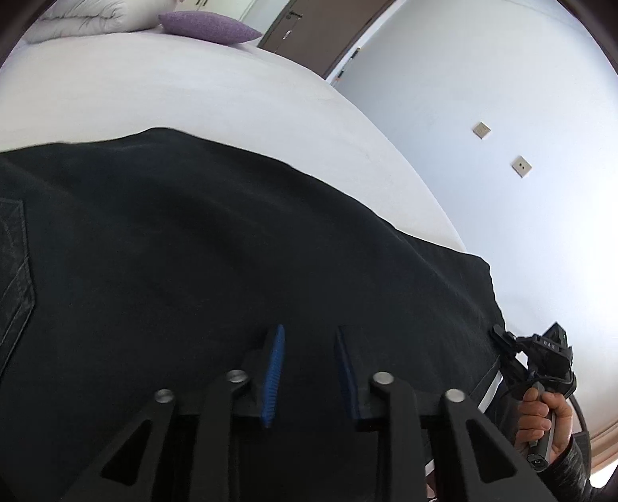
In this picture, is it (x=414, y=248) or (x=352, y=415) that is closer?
(x=352, y=415)

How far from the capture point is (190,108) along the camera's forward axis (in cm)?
20.8

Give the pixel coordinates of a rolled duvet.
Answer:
(94, 9)

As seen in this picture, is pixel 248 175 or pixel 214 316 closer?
pixel 214 316

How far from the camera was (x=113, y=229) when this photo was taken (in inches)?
3.71

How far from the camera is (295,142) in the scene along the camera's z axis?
272 millimetres

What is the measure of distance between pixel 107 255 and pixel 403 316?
0.18m

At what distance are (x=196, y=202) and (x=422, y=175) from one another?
1.49 meters

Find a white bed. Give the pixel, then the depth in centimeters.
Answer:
(210, 96), 25.0 centimeters

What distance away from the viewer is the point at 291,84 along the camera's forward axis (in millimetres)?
525

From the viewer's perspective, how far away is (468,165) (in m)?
1.07

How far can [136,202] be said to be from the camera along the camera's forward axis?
10.7 centimetres

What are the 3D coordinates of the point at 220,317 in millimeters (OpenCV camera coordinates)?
(-40, 29, 101)

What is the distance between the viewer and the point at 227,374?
0.07m

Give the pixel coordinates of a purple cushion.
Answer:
(210, 26)

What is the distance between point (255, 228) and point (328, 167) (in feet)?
0.55

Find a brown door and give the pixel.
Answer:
[317, 20]

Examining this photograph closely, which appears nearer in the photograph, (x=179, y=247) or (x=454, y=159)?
(x=179, y=247)

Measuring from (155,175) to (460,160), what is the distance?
4.725 feet

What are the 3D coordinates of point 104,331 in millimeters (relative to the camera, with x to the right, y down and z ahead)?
(-83, 31, 69)

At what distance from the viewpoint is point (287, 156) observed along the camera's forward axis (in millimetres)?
237
